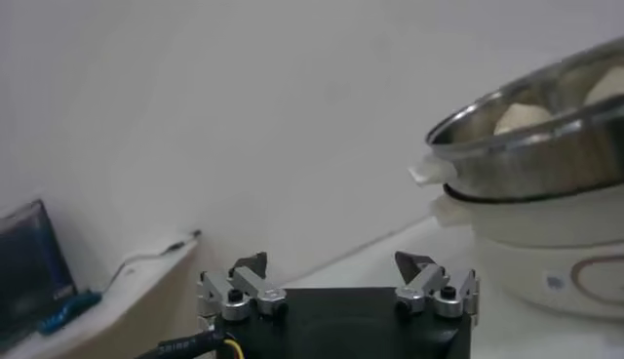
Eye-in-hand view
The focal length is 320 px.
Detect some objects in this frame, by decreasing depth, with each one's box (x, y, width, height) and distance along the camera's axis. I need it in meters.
black monitor: [0, 200, 76, 146], 0.762 m
blue cable: [38, 291, 64, 45], 0.545 m
white electric cooker: [431, 186, 193, 133], 0.302 m
metal steamer pot: [410, 38, 214, 165], 0.263 m

